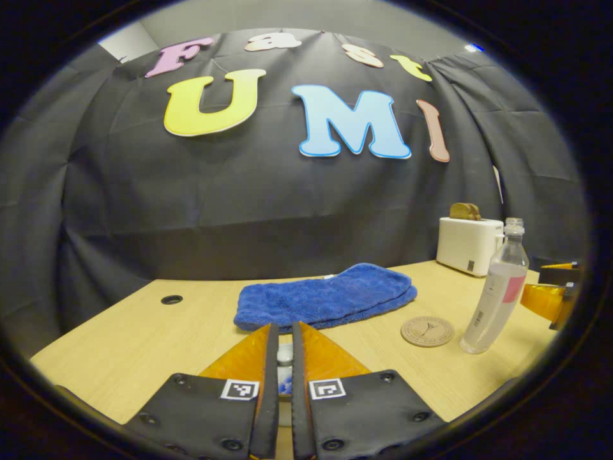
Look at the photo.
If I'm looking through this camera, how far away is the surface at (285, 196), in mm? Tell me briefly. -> Seen from the camera, the surface at (285, 196) lies at a depth of 553 millimetres.
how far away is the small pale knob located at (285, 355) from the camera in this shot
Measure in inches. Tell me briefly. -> The camera sees the small pale knob located at (285, 355) at a depth of 3.6 inches.
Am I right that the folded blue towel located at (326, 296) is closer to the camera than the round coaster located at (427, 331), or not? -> no
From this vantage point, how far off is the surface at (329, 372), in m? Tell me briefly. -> From the viewpoint of this photo, the surface at (329, 372) is 0.074 metres away.
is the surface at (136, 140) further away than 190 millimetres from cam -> yes
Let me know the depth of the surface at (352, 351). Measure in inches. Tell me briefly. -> The z-distance from the camera to the surface at (352, 351) is 9.6 inches.
